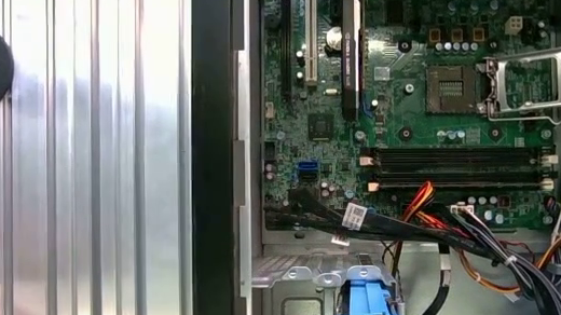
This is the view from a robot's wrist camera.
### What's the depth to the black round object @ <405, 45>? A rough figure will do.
361 mm

